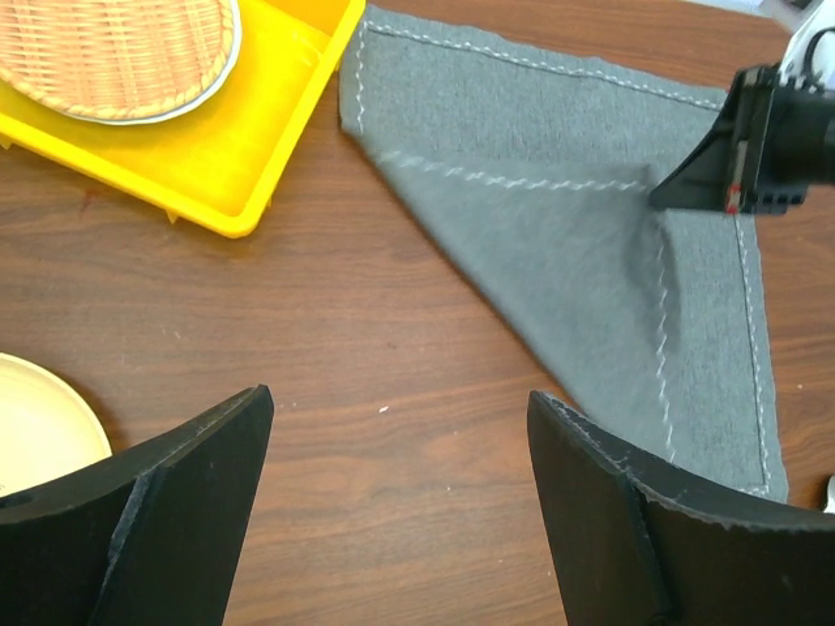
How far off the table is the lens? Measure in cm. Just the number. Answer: 42.8
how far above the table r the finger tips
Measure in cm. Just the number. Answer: 28.2
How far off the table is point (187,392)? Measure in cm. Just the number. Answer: 0.0
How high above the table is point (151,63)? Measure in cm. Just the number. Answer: 3.6
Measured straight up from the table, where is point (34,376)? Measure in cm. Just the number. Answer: 2.1
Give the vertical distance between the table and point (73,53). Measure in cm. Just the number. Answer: 3.6
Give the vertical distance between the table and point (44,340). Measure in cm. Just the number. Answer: 0.0
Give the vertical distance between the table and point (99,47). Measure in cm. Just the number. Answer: 3.4
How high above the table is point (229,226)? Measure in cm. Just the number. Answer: 6.1
